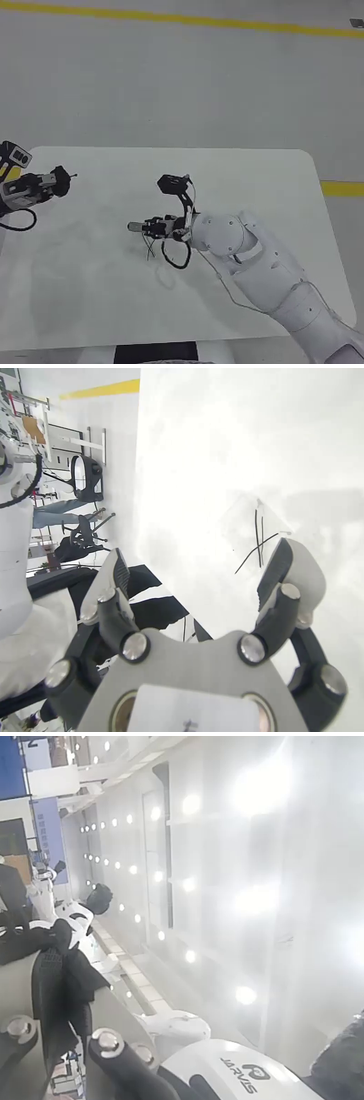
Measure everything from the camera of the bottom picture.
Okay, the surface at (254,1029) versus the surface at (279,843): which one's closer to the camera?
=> the surface at (279,843)
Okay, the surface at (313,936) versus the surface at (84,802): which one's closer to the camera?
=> the surface at (313,936)
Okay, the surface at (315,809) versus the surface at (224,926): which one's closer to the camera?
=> the surface at (315,809)
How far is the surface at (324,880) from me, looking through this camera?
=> 3.6 metres
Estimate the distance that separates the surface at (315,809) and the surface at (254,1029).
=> 3.0 metres
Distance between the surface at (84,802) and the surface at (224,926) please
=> 4.6 metres
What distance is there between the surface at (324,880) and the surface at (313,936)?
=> 0.6 metres
